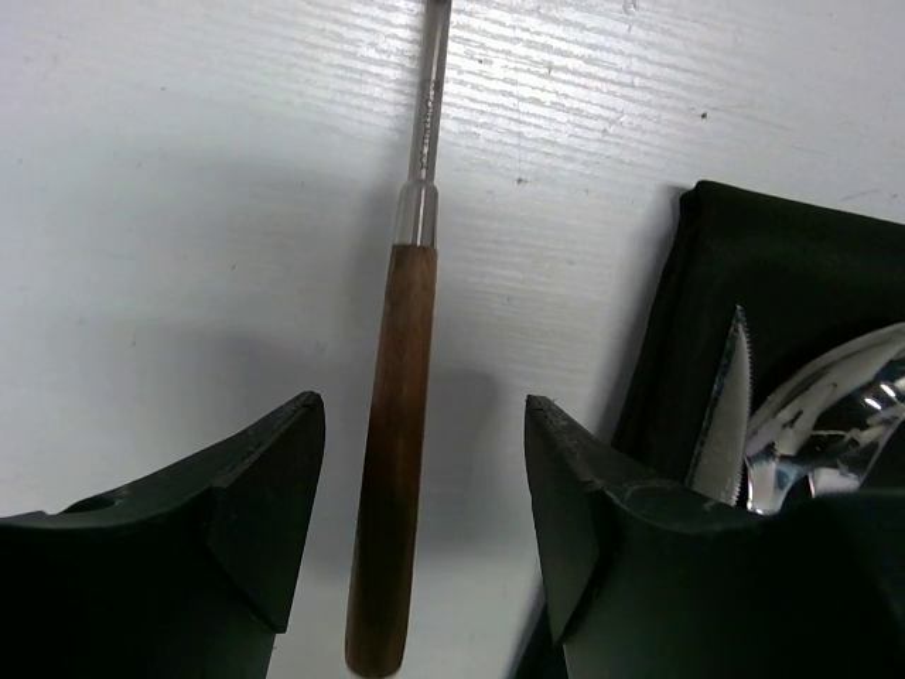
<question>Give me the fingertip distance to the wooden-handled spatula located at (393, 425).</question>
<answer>~2.5 cm</answer>
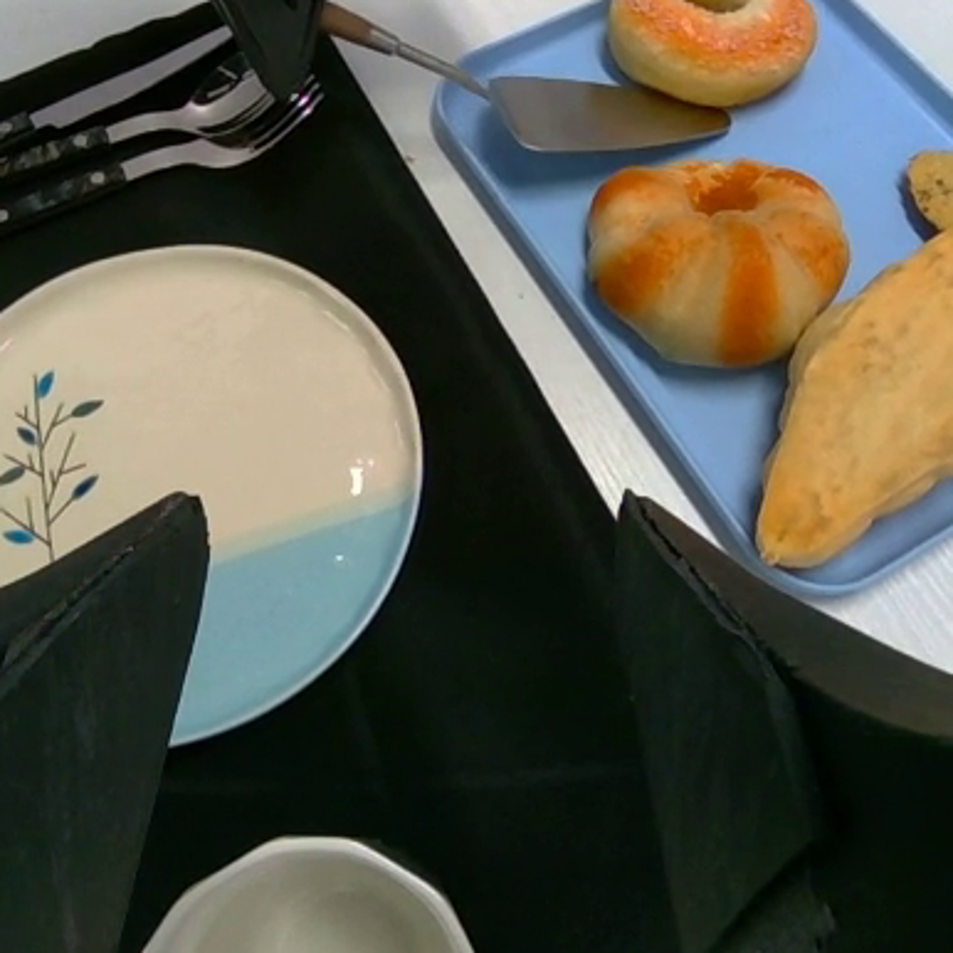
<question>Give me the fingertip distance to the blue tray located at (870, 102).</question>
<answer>~41.8 cm</answer>
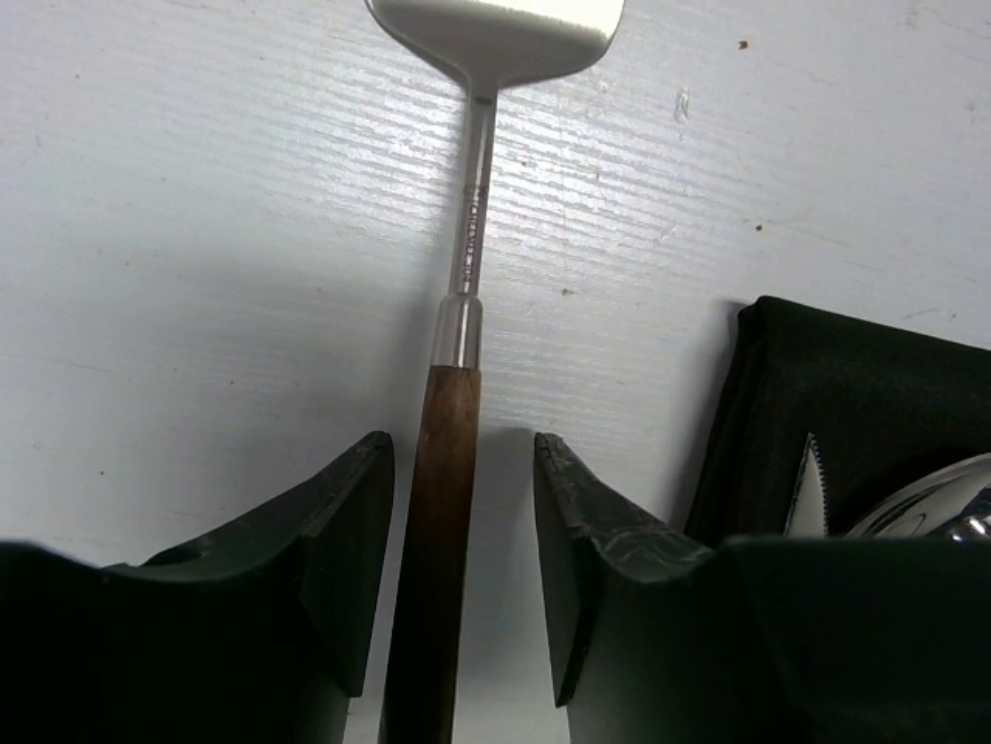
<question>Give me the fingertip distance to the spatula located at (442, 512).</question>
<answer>~3.4 cm</answer>
